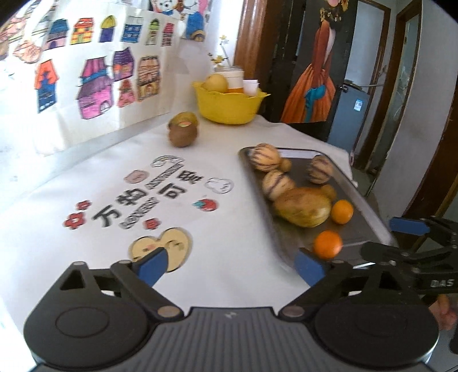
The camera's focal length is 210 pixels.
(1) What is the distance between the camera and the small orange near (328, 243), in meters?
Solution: 0.220 m
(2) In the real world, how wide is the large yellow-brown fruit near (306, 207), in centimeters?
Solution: 4.9 cm
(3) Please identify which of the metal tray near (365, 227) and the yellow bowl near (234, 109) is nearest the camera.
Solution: the metal tray
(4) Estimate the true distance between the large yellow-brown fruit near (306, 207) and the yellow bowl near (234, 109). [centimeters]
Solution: 36.1 cm
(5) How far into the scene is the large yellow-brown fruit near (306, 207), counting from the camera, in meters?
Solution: 0.243 m
